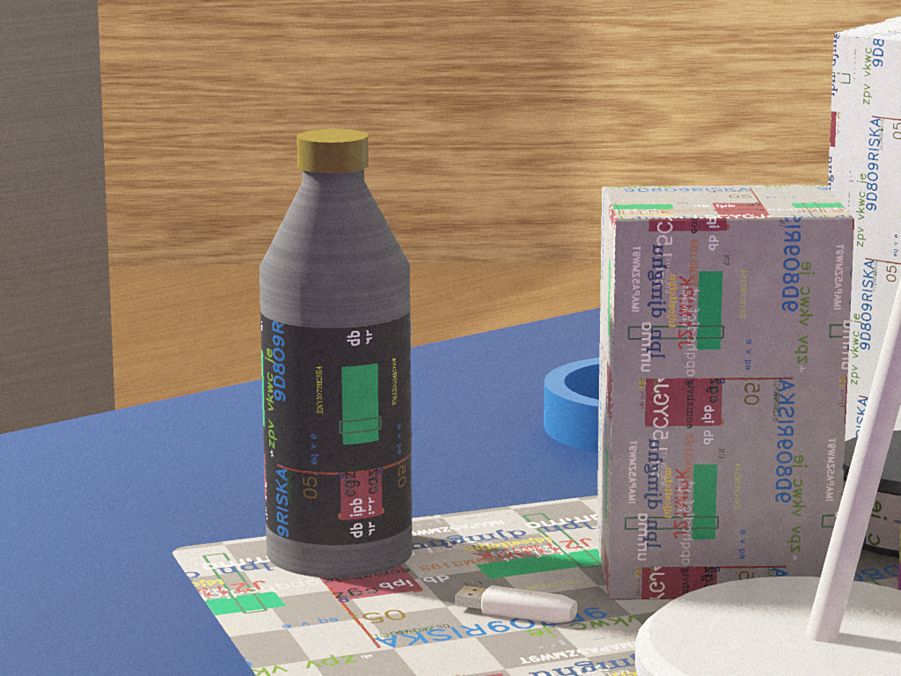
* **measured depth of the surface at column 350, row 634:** 38.2 inches
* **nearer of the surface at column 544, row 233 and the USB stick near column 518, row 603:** The USB stick near column 518, row 603
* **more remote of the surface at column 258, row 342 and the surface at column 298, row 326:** The surface at column 258, row 342
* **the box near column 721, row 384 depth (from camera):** 38.6 inches
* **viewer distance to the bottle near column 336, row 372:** 39.6 inches
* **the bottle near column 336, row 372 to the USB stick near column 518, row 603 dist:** 4.8 inches
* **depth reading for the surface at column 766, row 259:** 38.1 inches
